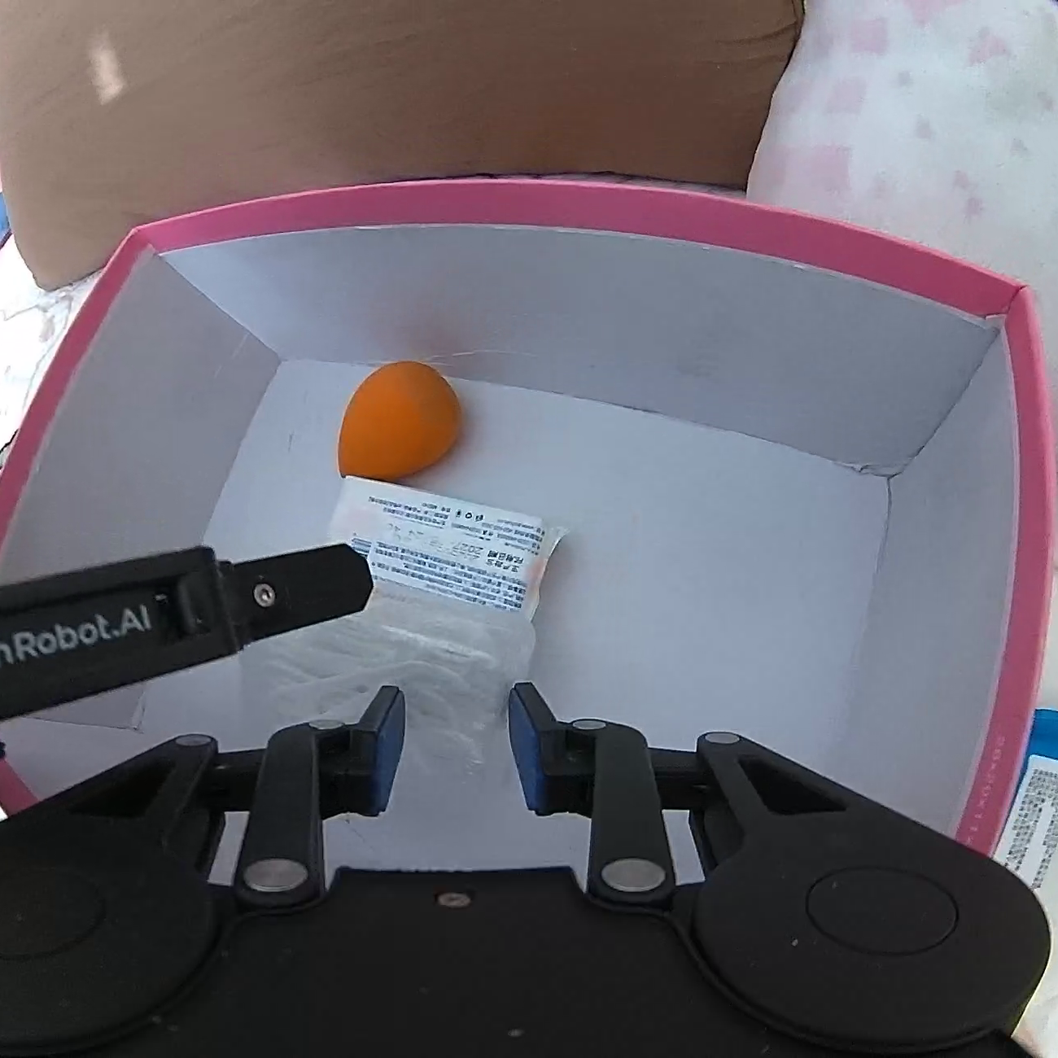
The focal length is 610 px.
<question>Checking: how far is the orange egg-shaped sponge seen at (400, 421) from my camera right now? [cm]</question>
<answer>20.1 cm</answer>
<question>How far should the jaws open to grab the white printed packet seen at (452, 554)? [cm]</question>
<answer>3.0 cm</answer>
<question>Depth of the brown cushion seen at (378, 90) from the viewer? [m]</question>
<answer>0.198 m</answer>
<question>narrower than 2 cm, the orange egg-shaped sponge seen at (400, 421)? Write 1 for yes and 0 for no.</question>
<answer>0</answer>
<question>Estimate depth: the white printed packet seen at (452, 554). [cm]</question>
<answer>18.6 cm</answer>
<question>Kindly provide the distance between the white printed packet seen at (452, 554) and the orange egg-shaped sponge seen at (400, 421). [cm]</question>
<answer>5.0 cm</answer>
